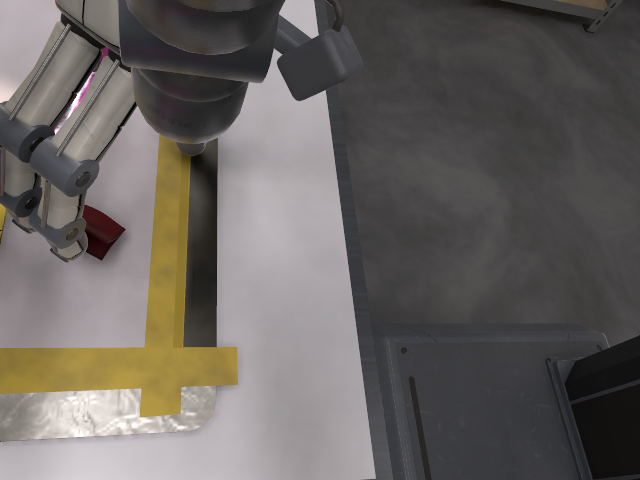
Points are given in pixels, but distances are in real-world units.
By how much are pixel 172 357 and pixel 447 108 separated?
150.7 centimetres

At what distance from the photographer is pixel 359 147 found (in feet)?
4.775

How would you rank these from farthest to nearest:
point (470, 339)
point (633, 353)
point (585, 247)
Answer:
point (585, 247)
point (470, 339)
point (633, 353)

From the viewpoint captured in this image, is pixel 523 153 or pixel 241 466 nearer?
pixel 241 466

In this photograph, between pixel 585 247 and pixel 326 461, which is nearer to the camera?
pixel 326 461

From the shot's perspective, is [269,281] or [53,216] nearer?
[53,216]

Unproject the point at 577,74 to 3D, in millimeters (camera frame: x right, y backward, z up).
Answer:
(922, -1902, 593)

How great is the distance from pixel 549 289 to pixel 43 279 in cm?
135.8

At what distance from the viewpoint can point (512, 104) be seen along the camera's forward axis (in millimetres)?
1723

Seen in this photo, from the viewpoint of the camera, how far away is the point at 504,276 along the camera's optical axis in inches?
54.37

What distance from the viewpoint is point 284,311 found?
302 mm

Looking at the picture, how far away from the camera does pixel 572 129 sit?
1746 mm

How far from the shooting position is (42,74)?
198mm

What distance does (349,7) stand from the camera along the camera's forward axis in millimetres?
1730

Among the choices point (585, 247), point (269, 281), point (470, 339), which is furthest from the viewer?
point (585, 247)

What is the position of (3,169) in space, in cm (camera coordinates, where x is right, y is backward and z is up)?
(-12.7, -21.3, 2.8)

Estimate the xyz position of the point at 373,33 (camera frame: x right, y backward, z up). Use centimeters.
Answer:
(17.1, -170.1, 66.1)

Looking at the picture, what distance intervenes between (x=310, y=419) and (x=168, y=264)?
11.4 centimetres

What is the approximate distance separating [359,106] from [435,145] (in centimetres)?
24.7

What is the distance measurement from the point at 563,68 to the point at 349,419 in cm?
195.7

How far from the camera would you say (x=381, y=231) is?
1.342m

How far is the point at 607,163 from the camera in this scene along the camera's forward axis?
1.712m

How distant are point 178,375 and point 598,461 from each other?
84.7 cm
